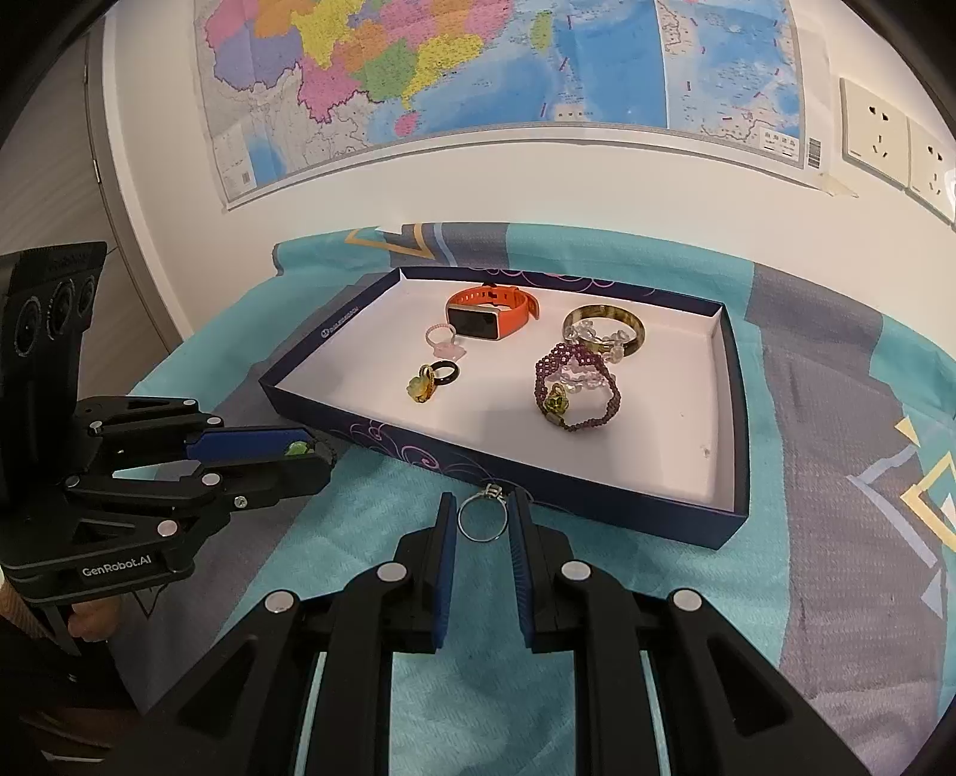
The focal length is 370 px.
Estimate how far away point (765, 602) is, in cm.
11.1
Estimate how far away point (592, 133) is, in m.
0.256
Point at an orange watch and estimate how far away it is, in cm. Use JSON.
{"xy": [476, 322], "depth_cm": 26.5}
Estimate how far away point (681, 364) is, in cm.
22.8
